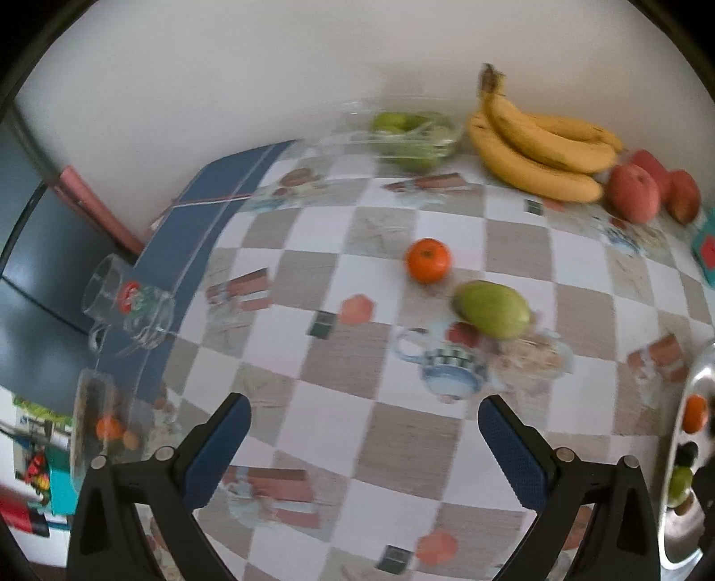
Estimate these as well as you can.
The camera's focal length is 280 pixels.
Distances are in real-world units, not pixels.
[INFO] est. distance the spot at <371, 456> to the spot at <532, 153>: 32.5 centimeters.
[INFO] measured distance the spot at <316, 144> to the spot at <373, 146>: 16.7 centimeters.
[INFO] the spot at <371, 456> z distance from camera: 18.2 centimeters.
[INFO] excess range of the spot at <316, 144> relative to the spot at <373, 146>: 11.3 centimeters.
